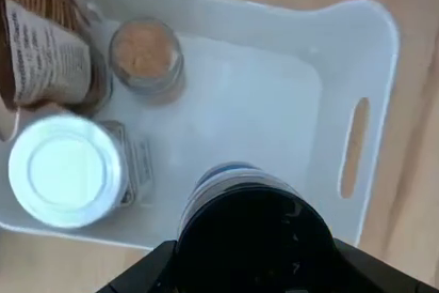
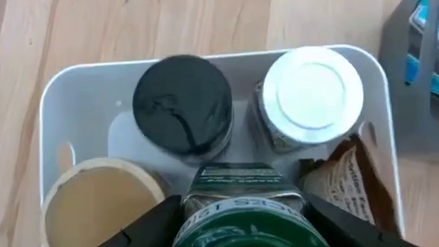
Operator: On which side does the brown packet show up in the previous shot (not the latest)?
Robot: Left
